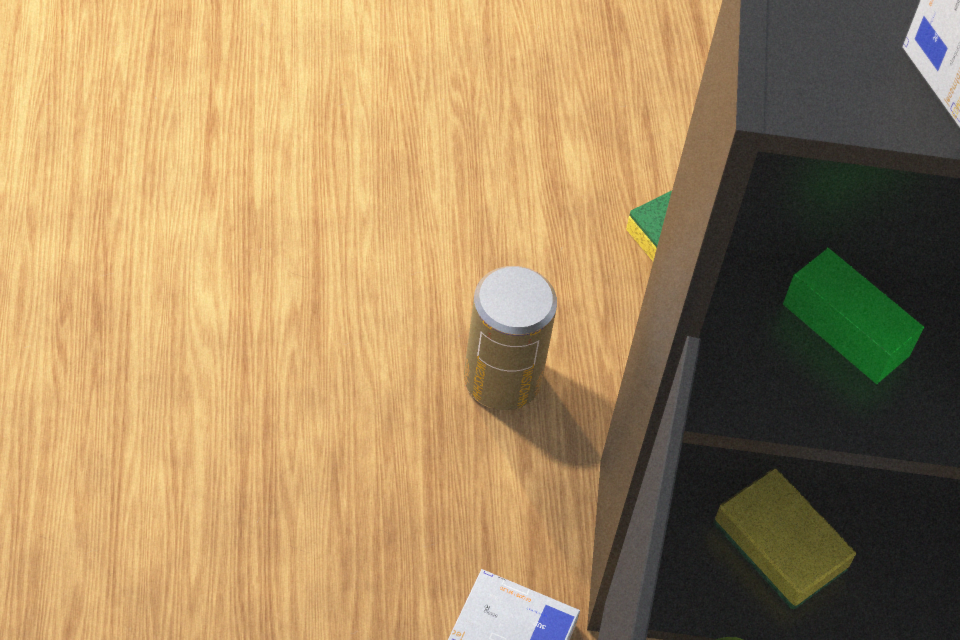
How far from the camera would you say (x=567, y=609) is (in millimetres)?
1412

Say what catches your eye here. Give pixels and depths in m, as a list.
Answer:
- sponge [784, 538]: 1.443 m

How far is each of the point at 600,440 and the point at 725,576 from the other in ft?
0.520

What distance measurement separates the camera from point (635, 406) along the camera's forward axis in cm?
128.0

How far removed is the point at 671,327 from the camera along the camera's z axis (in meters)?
1.117

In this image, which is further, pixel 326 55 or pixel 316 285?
pixel 326 55

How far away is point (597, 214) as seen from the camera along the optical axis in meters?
1.665

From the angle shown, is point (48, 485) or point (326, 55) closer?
point (48, 485)

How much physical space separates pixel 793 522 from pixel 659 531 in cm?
49.6

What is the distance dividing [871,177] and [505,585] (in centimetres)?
44.0

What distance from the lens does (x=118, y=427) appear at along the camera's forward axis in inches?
59.17

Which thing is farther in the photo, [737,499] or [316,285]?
[316,285]

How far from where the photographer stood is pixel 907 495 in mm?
1508

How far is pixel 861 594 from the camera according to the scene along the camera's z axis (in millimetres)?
1454

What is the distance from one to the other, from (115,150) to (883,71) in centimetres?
87.8

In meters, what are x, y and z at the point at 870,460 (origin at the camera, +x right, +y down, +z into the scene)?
(0.250, 0.090, 1.186)

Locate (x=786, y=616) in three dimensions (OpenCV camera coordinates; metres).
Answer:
(0.238, 0.231, 1.438)

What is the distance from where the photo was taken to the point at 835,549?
4.728 feet
